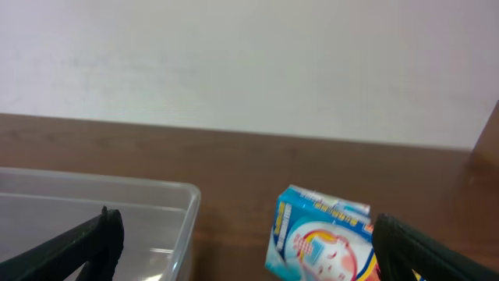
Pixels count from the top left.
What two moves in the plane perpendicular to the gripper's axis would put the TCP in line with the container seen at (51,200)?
left 222 mm, down 108 mm
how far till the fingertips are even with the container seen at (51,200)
around 154 mm
